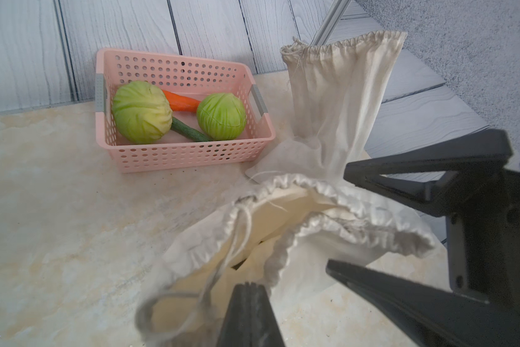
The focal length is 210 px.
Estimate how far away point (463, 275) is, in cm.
12.1
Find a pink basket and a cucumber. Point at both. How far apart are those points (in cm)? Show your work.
Pink basket: at (191, 77), depth ~ 44.7 cm
Cucumber: at (187, 131), depth ~ 39.7 cm
Difference across the image ~ 11.9 cm
Depth difference = 44.7 - 39.7 = 5.0 cm
Total distance = sqrt(difference across the image**2 + depth difference**2) = sqrt(11.9**2 + 5.0**2) = 12.9 cm
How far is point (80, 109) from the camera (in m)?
0.378
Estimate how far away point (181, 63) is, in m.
0.423
